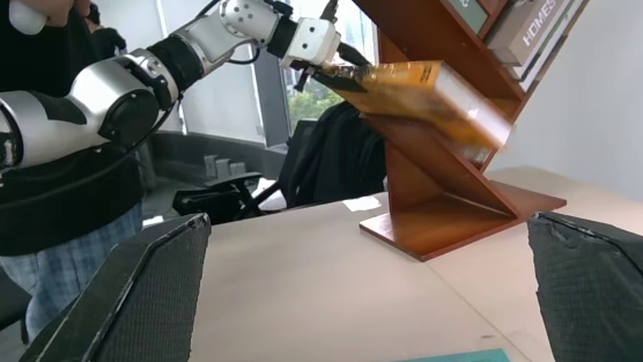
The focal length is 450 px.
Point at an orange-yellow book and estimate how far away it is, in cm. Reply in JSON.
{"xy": [426, 91], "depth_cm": 46.3}
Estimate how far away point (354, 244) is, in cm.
64.9
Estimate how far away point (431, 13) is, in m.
0.558
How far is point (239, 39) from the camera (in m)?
0.539
